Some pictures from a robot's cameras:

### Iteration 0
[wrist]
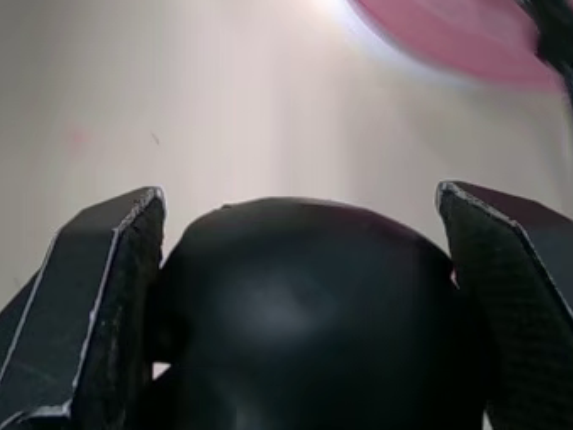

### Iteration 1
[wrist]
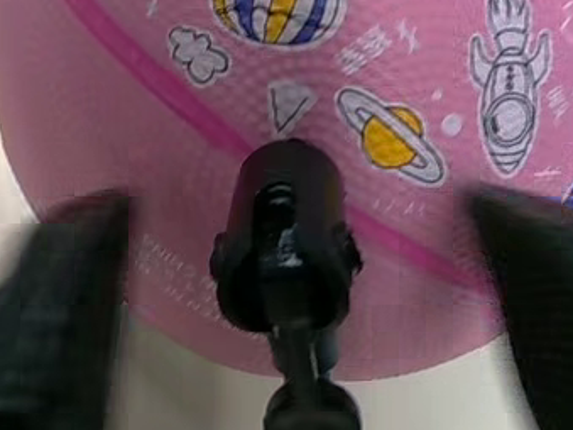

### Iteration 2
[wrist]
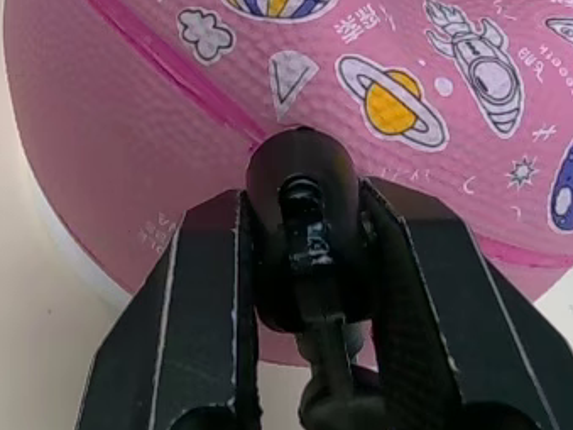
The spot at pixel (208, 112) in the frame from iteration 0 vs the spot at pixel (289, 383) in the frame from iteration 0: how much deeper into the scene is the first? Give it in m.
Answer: 0.190

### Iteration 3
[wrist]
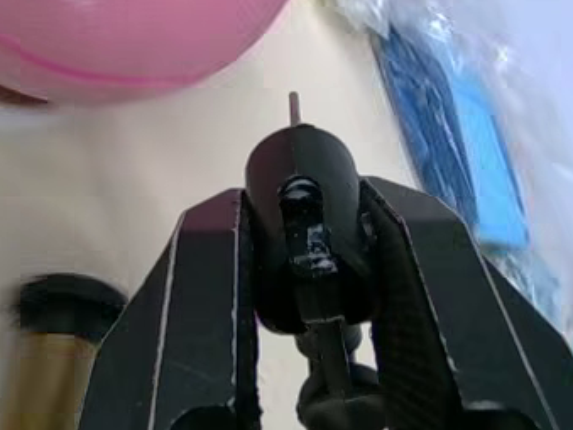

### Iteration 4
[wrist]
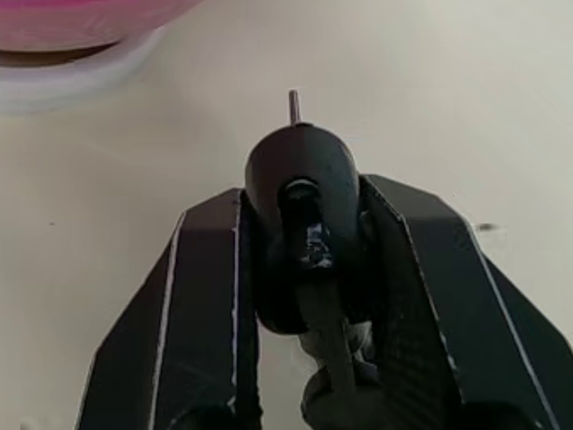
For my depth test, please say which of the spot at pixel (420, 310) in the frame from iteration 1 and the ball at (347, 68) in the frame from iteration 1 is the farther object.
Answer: spot at pixel (420, 310) in the frame from iteration 1
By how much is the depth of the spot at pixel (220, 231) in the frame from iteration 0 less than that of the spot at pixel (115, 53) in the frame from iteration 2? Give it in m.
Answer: 0.027
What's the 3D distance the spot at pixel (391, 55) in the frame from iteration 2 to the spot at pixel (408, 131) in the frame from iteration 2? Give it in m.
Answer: 0.013
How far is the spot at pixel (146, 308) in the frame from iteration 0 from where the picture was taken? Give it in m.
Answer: 0.082
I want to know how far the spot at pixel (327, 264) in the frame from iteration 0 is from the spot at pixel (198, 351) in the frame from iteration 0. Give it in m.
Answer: 0.018
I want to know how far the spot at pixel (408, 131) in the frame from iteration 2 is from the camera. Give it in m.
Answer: 0.112
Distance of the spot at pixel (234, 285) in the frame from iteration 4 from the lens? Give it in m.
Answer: 0.072
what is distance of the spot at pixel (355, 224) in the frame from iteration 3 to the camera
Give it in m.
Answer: 0.088
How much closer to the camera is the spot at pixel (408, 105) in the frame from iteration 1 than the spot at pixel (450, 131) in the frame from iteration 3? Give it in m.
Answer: 0.426
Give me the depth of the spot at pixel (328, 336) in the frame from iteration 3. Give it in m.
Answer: 0.087
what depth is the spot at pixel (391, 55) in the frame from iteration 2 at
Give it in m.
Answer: 0.110
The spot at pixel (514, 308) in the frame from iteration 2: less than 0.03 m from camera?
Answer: no
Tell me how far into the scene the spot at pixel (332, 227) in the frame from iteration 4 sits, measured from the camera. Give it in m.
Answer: 0.086
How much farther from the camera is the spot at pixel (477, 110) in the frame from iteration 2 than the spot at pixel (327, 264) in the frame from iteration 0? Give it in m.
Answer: 0.037
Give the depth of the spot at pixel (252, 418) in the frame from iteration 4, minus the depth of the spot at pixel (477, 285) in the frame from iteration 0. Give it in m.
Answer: -0.022
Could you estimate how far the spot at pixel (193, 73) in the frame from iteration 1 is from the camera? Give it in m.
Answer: 0.097
